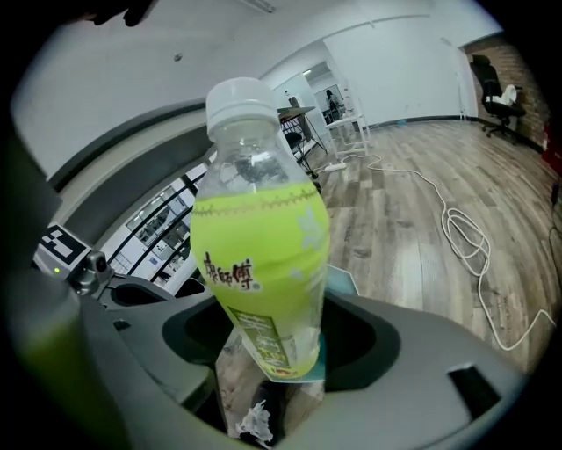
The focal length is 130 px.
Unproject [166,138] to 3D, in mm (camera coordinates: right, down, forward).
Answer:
(-274, -213, 233)

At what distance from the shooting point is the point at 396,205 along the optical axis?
0.576 m

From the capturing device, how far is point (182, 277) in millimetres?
900

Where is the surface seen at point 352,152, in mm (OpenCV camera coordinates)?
(840, -828, 1288)

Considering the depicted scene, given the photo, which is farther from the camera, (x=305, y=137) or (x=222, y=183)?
(x=305, y=137)

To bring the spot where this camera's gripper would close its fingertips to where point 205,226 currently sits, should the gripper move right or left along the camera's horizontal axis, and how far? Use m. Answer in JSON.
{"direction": "left", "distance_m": 0.020}

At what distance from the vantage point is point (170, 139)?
25.2cm

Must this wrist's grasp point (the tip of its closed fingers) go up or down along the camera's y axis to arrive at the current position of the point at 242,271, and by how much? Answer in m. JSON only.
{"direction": "up", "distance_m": 0.037}

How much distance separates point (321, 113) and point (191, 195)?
4436 mm

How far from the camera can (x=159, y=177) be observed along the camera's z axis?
0.612 metres

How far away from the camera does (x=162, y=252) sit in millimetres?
856

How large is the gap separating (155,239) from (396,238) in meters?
1.496

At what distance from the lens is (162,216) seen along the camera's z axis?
0.852 metres

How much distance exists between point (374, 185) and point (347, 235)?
0.496 m

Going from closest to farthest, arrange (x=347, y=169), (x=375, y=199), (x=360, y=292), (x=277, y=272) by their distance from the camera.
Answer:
(x=277, y=272) < (x=360, y=292) < (x=375, y=199) < (x=347, y=169)

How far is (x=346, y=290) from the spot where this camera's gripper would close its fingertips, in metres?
0.227

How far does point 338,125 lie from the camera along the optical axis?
114.9 centimetres

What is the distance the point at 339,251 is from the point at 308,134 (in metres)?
3.079

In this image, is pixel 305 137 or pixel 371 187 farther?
pixel 305 137

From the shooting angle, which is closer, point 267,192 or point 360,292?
point 267,192

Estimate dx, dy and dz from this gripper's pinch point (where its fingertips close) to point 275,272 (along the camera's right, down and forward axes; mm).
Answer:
(6, -37, -62)

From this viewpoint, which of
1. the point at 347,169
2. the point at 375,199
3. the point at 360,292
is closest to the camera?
the point at 360,292

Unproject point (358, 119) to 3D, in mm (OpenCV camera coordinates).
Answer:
(797, -1049, 1000)

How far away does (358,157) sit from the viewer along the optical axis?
1.227m

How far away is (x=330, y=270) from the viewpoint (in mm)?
245

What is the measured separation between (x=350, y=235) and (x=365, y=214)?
0.169 m

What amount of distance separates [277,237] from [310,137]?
343.2cm
